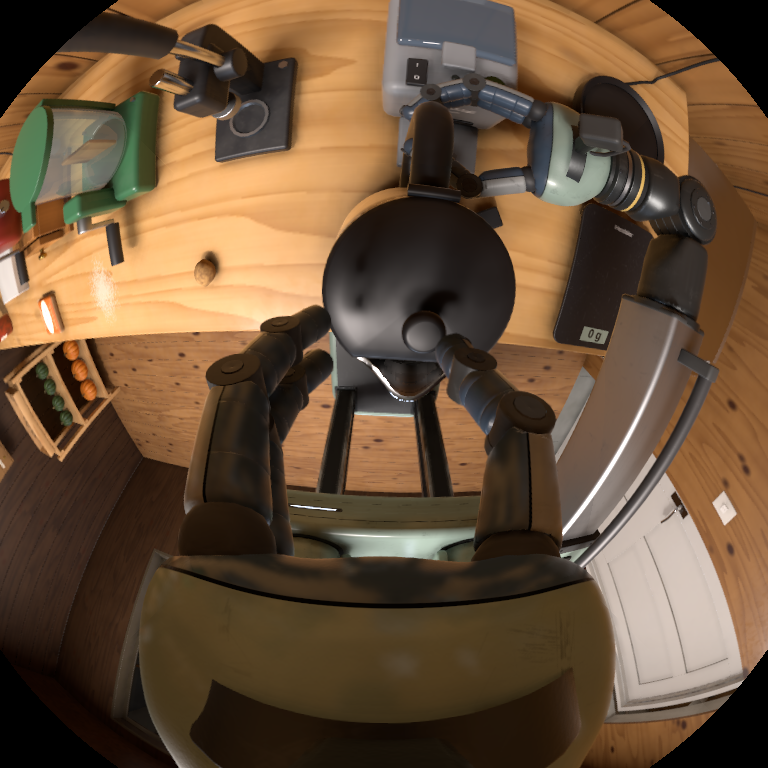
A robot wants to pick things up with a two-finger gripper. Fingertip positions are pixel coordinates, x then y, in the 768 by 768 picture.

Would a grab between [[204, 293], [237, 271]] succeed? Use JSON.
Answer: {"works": false, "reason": "slips"}

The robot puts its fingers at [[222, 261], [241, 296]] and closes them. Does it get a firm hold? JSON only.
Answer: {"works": false, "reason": "misses"}

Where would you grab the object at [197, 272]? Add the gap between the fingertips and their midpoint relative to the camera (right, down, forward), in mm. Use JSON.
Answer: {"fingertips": [[195, 249], [225, 289]], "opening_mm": 77, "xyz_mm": [-242, -160, 317]}

